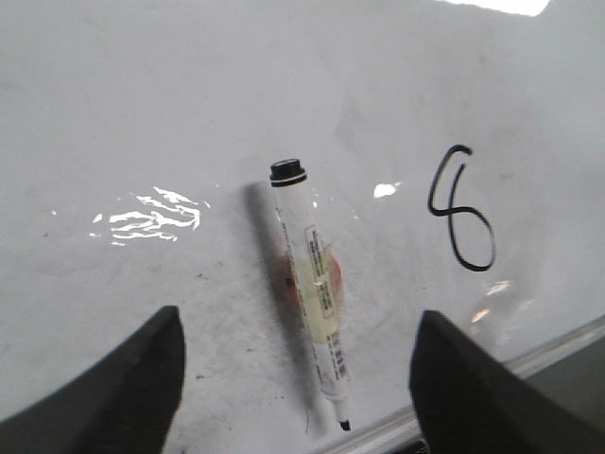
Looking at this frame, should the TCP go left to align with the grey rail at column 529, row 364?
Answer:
no
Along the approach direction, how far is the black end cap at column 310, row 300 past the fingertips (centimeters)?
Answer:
Still 8.6 cm.
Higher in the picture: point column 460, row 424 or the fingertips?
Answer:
The fingertips are higher in the picture.
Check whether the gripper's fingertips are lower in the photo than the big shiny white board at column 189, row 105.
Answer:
Yes.
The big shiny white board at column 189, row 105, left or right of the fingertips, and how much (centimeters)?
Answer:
Estimate: 4.6 cm to the left.
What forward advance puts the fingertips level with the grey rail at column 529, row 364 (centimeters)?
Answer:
Close to 18.9 cm.
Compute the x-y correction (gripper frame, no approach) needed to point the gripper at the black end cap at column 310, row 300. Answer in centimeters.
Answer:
To line the gripper up with the black end cap at column 310, row 300 in its own frame, it should move 0.5 cm to the right and 4.2 cm down.
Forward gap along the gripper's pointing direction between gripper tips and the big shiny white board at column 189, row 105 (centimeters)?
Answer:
The big shiny white board at column 189, row 105 is 10.0 cm ahead.
